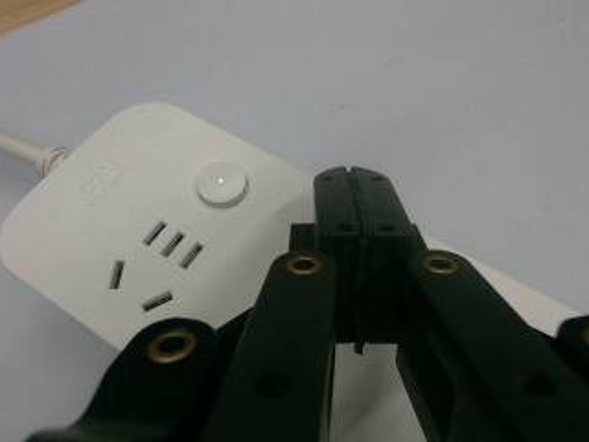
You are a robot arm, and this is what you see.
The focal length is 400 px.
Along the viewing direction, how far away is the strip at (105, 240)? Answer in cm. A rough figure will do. 11
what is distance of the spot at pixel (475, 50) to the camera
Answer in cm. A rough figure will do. 19
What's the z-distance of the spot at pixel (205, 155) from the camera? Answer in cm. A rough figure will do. 12
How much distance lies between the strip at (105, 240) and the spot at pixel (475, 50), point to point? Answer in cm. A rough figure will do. 18
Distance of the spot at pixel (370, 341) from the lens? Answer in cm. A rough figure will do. 9
